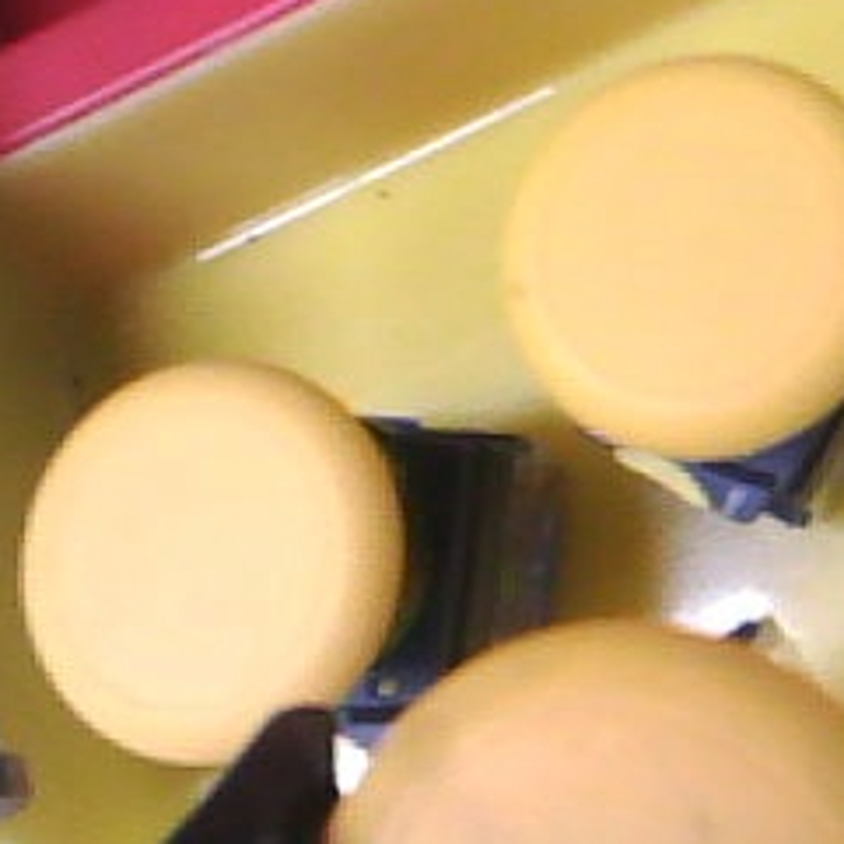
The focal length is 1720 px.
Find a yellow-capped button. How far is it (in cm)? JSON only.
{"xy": [211, 544], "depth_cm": 16.3}
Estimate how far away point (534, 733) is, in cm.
9.1
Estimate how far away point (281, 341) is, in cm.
25.0
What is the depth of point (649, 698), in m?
0.091
